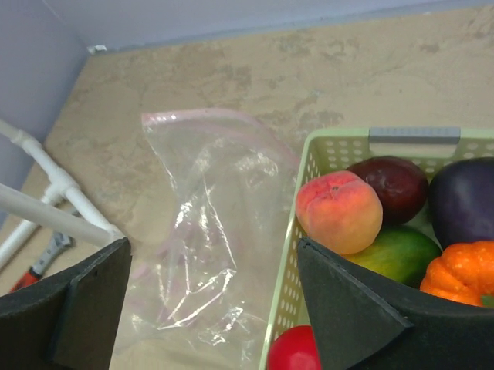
If you guide a person facing the camera toward the pale green basket @ <337, 146> by clock directions, with 12 straight ahead, is it closer to 3 o'clock or 9 o'clock?
9 o'clock
If you kept only the pixel columns with index above width / 2, would the part of the pale green basket @ <337, 146> still be visible?
Yes
